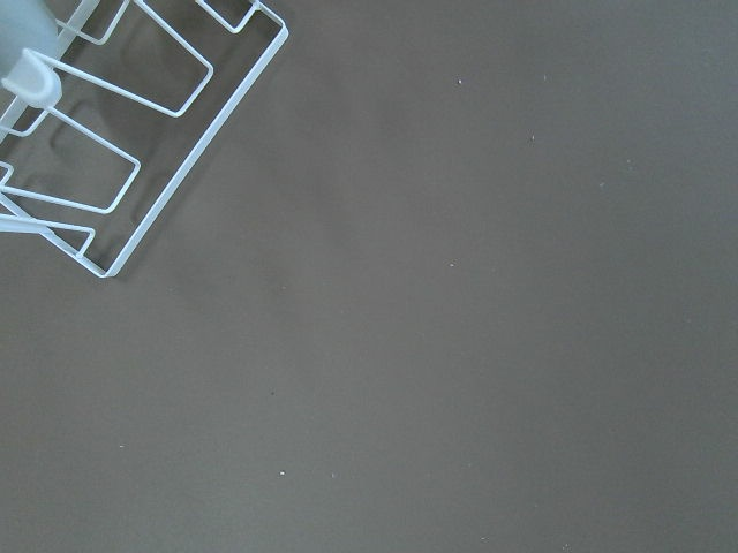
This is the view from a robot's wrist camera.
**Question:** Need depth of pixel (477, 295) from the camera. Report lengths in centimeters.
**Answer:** 39.6

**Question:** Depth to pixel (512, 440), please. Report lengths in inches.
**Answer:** 15.8

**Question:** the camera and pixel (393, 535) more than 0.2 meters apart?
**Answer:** yes

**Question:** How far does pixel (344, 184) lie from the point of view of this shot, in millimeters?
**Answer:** 395

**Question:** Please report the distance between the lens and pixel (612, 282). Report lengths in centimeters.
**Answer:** 39.2

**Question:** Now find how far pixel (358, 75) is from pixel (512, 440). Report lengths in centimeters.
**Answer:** 29.3

